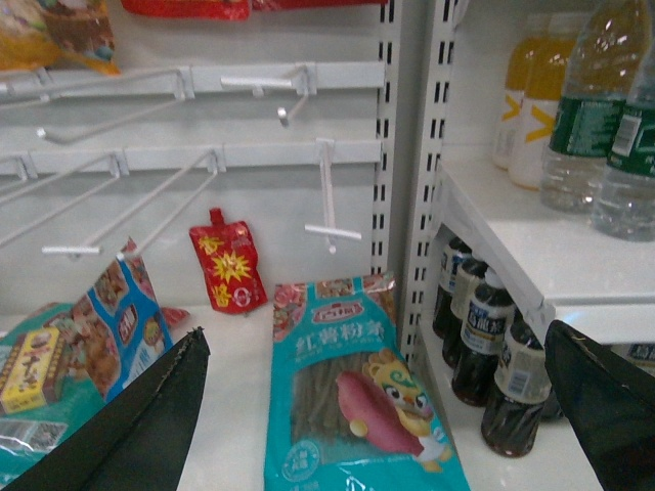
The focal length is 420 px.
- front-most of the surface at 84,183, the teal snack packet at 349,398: The teal snack packet at 349,398.
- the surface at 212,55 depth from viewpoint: 496 millimeters.
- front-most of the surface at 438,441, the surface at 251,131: The surface at 438,441.
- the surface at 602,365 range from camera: 82 millimeters.
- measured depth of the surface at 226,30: 484 millimeters.
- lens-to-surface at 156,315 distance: 448 millimeters.
